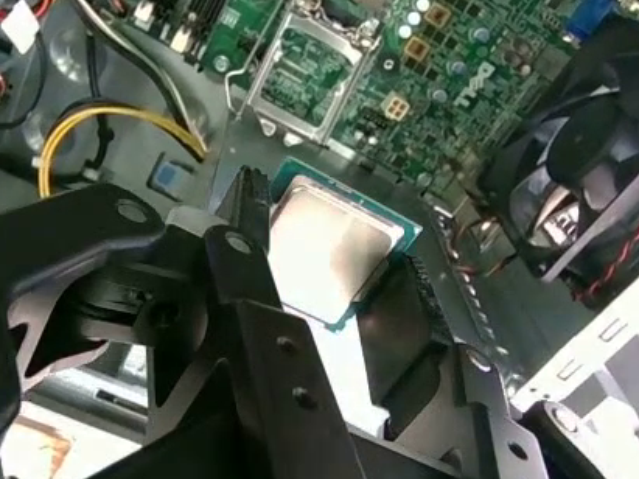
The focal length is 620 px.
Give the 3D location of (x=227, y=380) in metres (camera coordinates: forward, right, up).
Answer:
(0.085, -0.013, -0.020)

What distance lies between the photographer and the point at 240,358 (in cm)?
8.2

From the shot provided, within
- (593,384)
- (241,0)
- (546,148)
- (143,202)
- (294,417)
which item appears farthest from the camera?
(593,384)

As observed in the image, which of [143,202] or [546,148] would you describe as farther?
[546,148]

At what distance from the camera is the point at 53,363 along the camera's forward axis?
0.309 feet

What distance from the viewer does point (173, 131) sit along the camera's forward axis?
0.321 meters

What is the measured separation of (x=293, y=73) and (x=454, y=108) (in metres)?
0.091

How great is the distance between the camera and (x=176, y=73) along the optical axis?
33.9 centimetres

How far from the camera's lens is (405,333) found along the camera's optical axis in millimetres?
134

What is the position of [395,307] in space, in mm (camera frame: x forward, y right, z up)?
(143, 17, -16)

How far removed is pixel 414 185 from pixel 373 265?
8.92 inches

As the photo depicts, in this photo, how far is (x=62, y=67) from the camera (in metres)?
0.336

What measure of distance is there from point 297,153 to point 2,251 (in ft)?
0.811

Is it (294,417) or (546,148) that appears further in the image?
(546,148)

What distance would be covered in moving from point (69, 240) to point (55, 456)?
1.507ft

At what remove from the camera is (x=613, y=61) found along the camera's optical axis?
0.885 ft

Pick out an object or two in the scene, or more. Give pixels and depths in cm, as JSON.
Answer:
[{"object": "black fan", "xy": [607, 150], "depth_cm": 24.3}, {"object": "cpu", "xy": [327, 246], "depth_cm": 14.8}, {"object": "socket", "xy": [311, 69], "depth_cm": 33.4}]

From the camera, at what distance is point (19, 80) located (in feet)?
1.092
